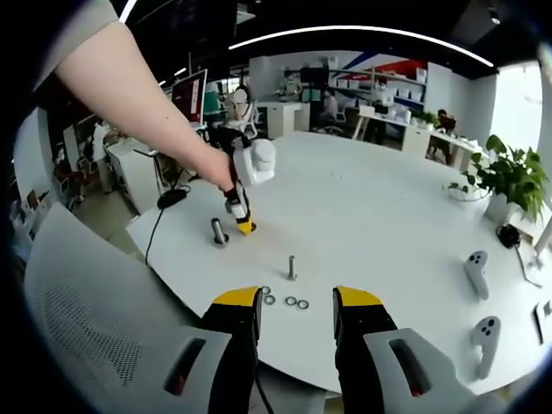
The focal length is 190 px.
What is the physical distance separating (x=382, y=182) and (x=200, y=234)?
1.962 ft

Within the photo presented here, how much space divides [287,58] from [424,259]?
21.623ft

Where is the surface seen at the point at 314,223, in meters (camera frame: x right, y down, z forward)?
(0.088, 0.039, 0.424)

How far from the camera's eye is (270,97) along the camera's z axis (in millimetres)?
4923

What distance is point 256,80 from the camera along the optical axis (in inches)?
201.49

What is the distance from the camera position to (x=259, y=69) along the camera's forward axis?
4881 millimetres

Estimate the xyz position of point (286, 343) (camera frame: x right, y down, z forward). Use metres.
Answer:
(0.010, 0.194, 0.213)

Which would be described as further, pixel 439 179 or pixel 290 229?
pixel 439 179

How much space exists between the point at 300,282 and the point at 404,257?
22.8 cm

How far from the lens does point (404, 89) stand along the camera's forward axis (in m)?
3.24

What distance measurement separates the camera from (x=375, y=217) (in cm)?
42.5

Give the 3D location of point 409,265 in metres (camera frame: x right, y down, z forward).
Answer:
(0.268, 0.120, 0.294)

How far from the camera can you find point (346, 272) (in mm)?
307

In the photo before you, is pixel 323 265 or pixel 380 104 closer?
pixel 323 265

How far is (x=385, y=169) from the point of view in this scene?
67.0 centimetres

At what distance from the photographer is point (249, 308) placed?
0.08m

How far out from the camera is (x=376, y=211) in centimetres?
44.7

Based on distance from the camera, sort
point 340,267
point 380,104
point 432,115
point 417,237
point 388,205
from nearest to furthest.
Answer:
point 340,267
point 417,237
point 388,205
point 432,115
point 380,104

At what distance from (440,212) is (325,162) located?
0.49 metres

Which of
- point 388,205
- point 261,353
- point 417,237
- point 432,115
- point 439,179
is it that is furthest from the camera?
point 432,115

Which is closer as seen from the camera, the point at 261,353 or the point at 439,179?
the point at 261,353

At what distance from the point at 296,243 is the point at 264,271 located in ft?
0.30

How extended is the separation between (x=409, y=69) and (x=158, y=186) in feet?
19.69
